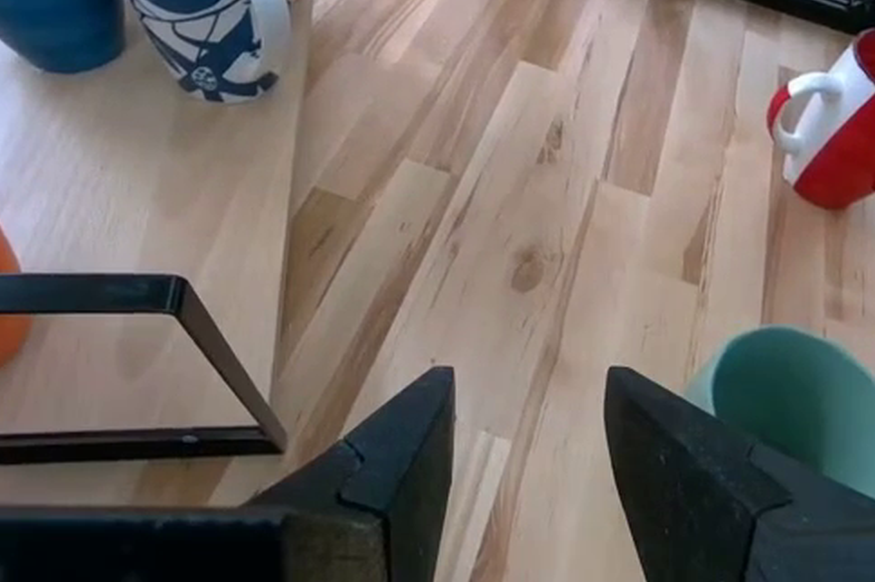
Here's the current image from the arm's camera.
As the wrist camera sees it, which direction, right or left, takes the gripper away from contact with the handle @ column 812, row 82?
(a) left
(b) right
a
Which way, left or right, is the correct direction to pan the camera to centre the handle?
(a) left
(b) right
b
